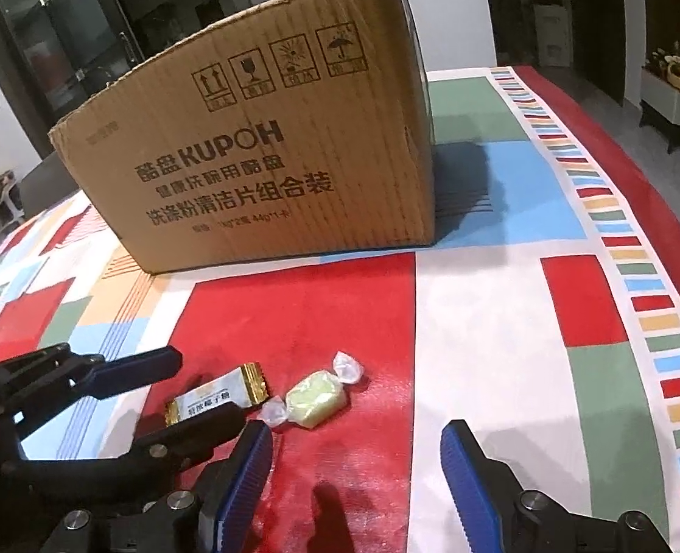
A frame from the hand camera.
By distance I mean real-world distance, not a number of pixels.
Straight-line distance, pixel <465, 299> to pixel <367, 519>: 11.5 cm.
Comparing pixel <434, 162> and pixel <465, 299>, the smaller distance from the camera belongs to pixel <465, 299>.
Judging by eye, pixel <133, 326> is 25.1 cm from the camera.
